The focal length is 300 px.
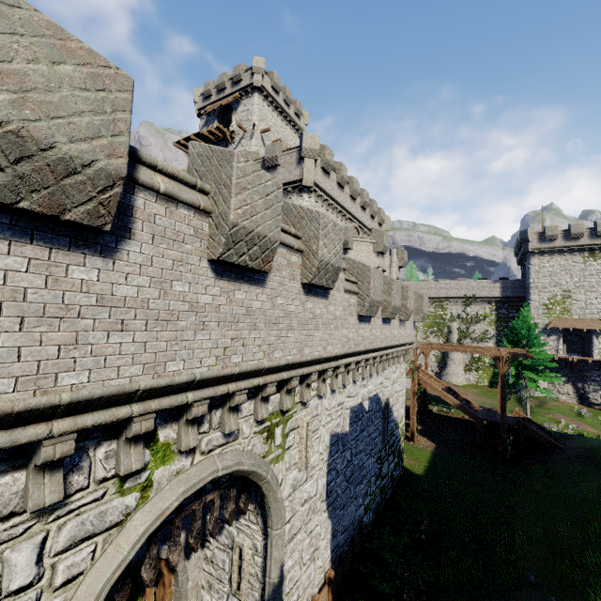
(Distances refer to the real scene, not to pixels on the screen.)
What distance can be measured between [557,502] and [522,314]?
17482mm

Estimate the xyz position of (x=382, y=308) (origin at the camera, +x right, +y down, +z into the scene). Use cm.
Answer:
(368, 36, 1347)

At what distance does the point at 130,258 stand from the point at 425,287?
52.5 metres

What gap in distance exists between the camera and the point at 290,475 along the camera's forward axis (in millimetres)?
8148

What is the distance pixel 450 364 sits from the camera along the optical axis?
47.5m

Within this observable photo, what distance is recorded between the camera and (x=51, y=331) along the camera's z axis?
3.25 meters

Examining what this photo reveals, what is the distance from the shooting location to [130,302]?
3.97m

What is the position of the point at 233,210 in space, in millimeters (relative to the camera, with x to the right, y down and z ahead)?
(-1080, -1442, 4832)

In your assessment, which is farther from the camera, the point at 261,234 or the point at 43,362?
the point at 261,234

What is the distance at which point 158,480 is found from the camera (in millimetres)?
4859

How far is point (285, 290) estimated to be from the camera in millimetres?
6996

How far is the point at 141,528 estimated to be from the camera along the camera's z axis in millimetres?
4406

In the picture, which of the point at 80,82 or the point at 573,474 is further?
the point at 573,474

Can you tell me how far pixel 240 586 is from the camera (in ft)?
26.2

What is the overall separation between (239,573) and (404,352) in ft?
43.2

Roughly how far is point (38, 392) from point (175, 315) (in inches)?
70.6

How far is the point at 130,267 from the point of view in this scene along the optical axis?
3971mm

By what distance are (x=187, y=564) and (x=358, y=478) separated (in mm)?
6963

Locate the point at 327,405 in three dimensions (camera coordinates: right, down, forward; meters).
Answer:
(0.90, 3.51, 10.07)

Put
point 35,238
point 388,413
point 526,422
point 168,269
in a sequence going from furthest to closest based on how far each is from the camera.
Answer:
point 526,422, point 388,413, point 168,269, point 35,238

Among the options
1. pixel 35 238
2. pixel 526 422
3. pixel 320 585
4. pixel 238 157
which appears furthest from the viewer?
pixel 526 422

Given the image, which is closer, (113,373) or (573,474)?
(113,373)

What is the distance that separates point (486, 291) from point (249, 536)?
4919 cm
